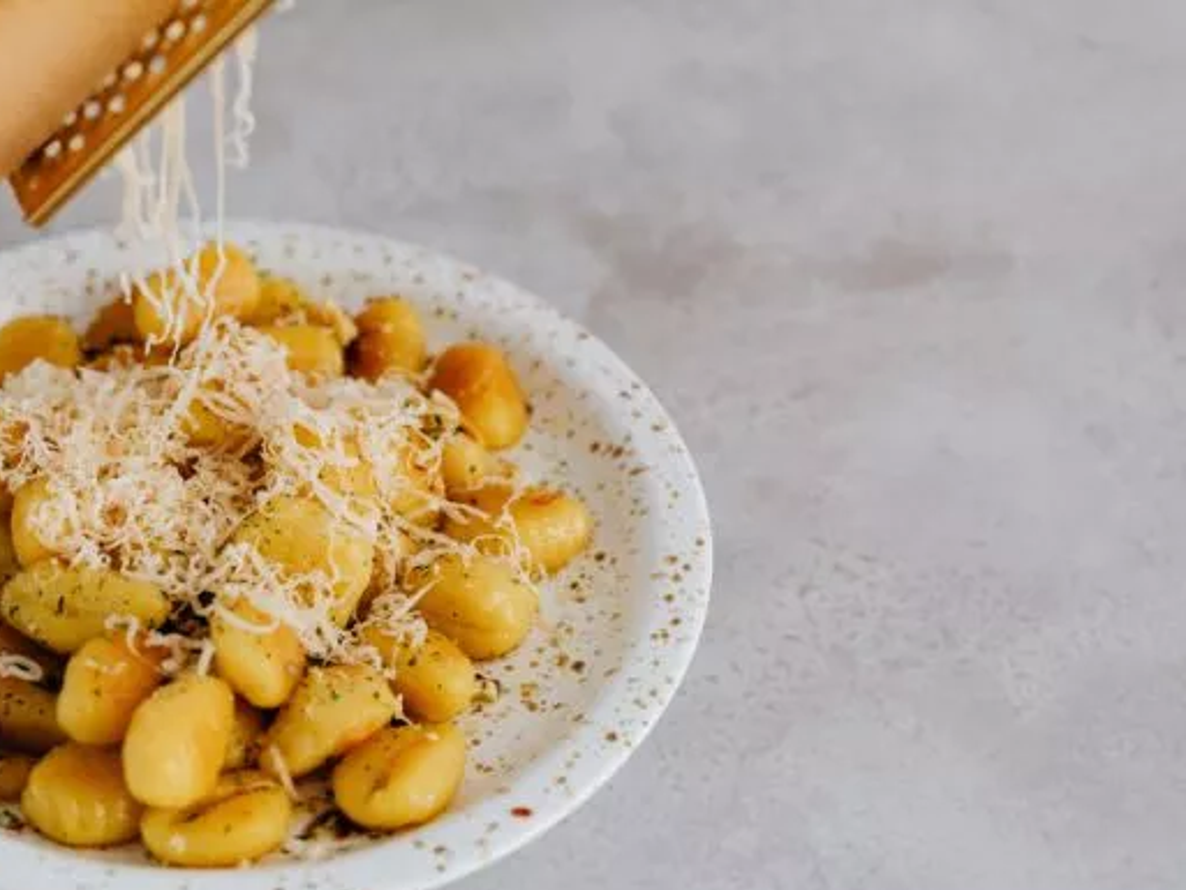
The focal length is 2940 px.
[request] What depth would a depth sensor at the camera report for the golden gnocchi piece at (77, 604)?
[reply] 24.4 in
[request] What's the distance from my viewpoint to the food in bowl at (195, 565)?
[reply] 24.8 in
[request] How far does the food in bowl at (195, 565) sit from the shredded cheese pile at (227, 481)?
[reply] 1.3 in
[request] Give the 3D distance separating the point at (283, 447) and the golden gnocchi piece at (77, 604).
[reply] 2.3 in
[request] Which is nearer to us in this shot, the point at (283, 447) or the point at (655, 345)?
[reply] the point at (283, 447)
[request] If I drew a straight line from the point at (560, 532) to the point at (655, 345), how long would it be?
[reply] 5.3 in
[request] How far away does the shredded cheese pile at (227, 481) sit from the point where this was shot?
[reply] 25.9 in
